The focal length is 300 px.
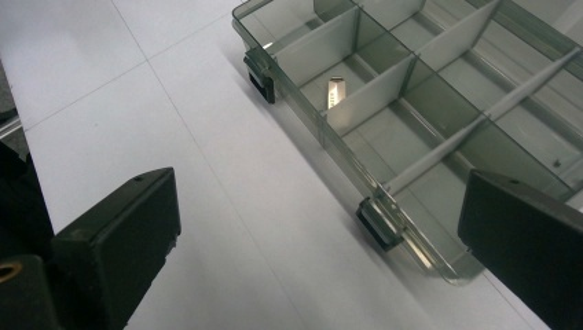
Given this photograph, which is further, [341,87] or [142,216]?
[341,87]

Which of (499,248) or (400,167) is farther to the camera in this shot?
(400,167)

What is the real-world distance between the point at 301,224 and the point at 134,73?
0.178m

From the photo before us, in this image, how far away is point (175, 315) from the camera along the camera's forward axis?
0.166m

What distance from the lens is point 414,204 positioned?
172mm

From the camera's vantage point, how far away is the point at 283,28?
226 millimetres

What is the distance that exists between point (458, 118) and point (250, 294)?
0.149 meters

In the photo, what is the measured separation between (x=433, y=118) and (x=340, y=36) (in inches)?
3.07

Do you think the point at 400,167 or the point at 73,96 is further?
the point at 73,96

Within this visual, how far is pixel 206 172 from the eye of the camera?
0.196m

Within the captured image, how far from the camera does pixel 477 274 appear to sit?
11.9 centimetres

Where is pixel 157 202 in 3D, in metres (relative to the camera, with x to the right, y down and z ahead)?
(-0.036, 0.010, 0.080)

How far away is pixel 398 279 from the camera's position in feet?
0.523

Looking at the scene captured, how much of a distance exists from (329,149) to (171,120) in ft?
0.386

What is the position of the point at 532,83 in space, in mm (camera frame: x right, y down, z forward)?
(123, -41, 150)

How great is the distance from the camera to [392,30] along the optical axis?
0.718 feet

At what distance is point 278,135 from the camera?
0.200m
